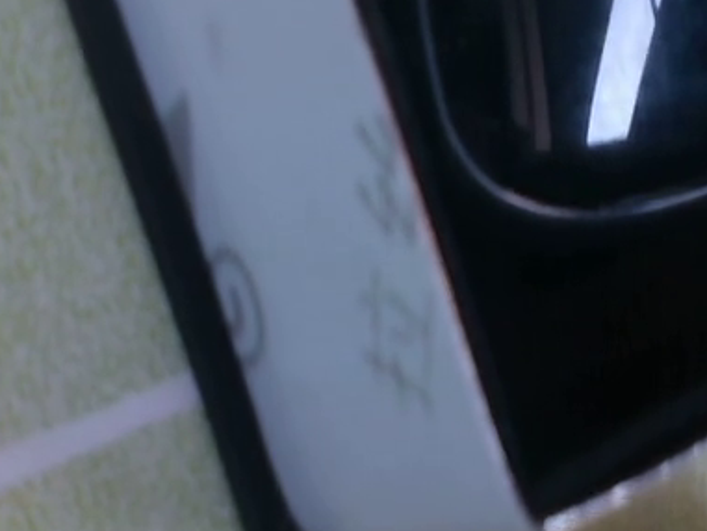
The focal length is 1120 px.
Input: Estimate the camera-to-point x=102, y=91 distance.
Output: 10.0cm
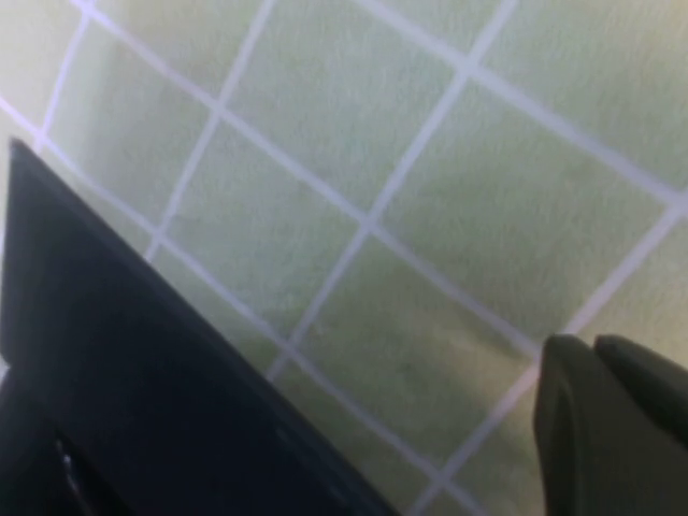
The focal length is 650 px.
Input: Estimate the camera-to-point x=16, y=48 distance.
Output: 21.5cm
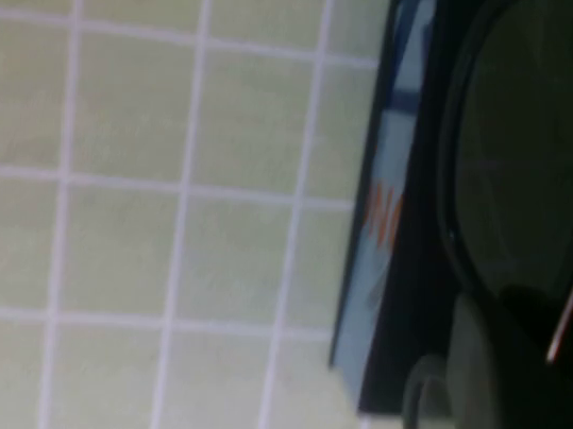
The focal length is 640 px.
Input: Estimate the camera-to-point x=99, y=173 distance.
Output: 21.3cm
